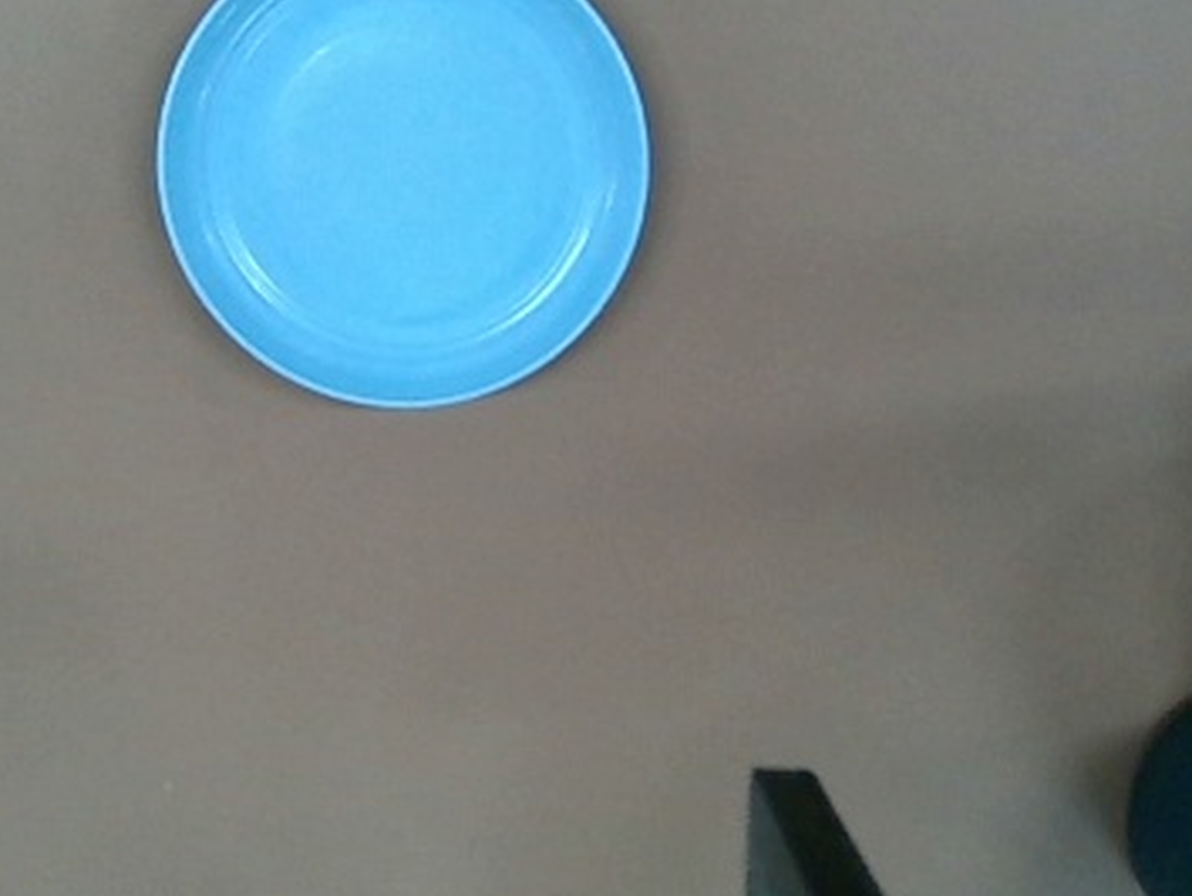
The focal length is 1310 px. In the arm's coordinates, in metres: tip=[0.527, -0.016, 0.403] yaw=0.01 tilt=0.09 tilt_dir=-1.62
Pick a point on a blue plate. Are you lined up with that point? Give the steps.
Blue plate: pixel (405, 143)
Going straight down, the gripper lands at: (433, 270)
Offset right in the image ≈ -0.010 m
Offset up in the image ≈ 0.054 m
Image right, in the arm's axes = (cos(yaw), sin(yaw)) = (cos(0.01), sin(0.01)) = (1.000, 0.010)
Image up, in the arm's axes = (-sin(yaw), cos(yaw)) = (-0.010, 1.000)
Move = offset right * image right + offset up * image up = -0.010 * (1.000, 0.010) + 0.054 * (-0.010, 1.000) = (-0.011, 0.054) m
Target = tip + move = (0.527, -0.016) + (-0.011, 0.054) = (0.516, 0.038) m
Distance to move = sqrt((-0.011)^2 + 0.054^2) = 0.055 m
Lined up (within 0.02 m)? 0.055 >= 0.02, so no
